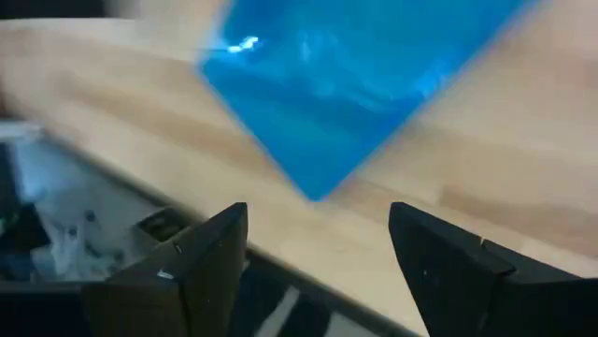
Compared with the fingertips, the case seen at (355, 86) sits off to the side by 0.024m right.
